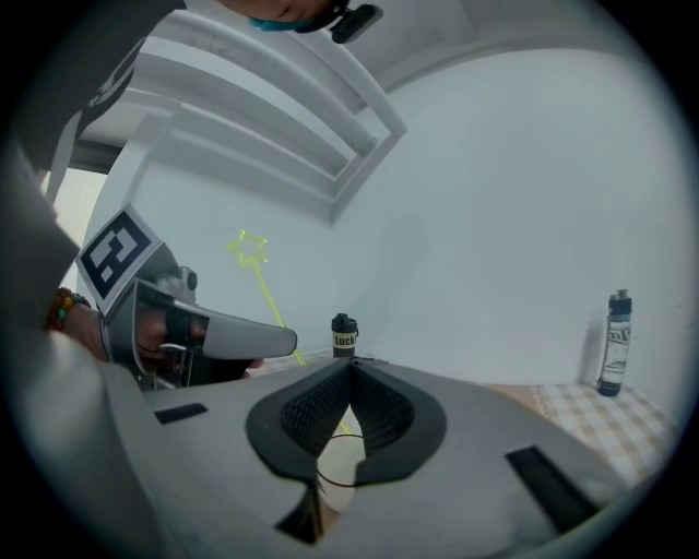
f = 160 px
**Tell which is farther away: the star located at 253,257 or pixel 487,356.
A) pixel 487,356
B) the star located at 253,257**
B

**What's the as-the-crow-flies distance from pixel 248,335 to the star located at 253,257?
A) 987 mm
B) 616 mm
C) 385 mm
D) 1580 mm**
B

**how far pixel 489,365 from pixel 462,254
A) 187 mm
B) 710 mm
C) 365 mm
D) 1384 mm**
C

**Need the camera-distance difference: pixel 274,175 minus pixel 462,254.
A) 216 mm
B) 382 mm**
A

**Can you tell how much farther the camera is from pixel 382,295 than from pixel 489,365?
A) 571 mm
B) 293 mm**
B

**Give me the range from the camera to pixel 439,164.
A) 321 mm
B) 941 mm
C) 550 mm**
C

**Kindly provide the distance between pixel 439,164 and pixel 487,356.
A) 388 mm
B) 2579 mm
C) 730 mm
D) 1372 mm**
C

